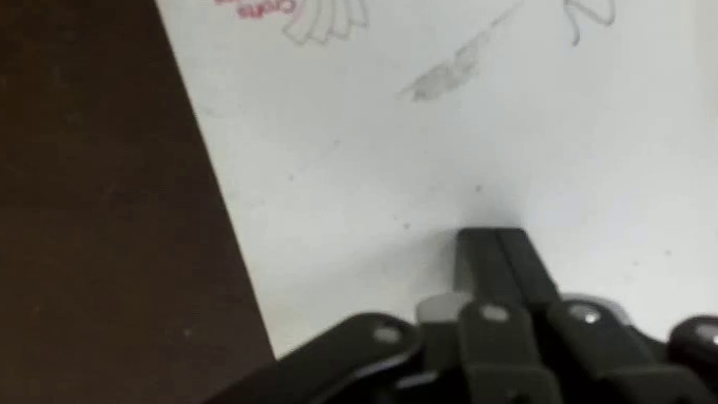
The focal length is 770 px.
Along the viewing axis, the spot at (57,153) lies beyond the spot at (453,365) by 0.040 m.
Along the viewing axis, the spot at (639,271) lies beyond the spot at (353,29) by 0.028 m.
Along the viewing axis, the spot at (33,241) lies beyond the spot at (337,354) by 0.058 m.
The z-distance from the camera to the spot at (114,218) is 0.170 m.
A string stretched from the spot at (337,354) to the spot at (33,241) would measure 0.092 m.
